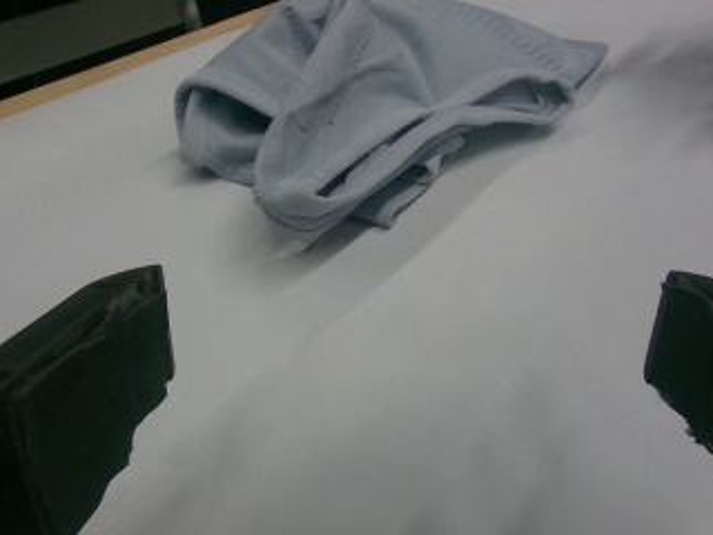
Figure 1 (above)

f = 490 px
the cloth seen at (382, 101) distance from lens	10.5 inches.
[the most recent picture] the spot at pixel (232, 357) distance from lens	7.7 inches.
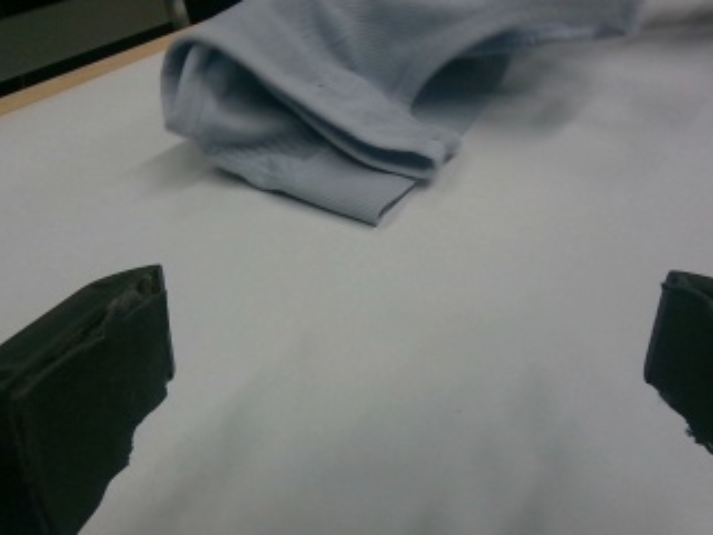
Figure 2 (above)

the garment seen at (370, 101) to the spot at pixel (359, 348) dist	6.1 inches.
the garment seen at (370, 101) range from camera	11.0 inches.
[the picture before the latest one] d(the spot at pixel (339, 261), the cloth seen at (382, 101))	3.9 inches.
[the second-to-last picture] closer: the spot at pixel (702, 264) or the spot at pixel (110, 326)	The spot at pixel (110, 326).
